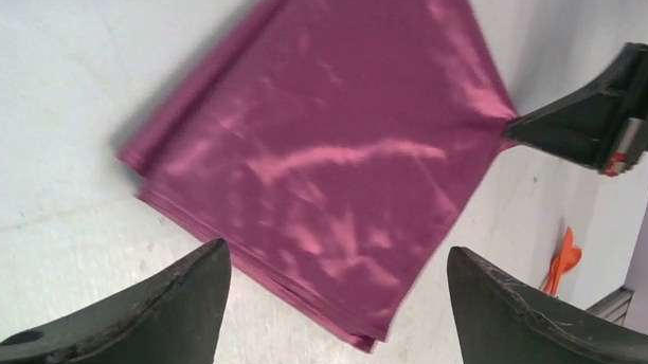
Is the fabric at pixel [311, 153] left or right of the robot hand?
Should be left.
Robot, how far forward along the gripper's axis is the fabric from your fingertips?
The fabric is 12.7 cm ahead.
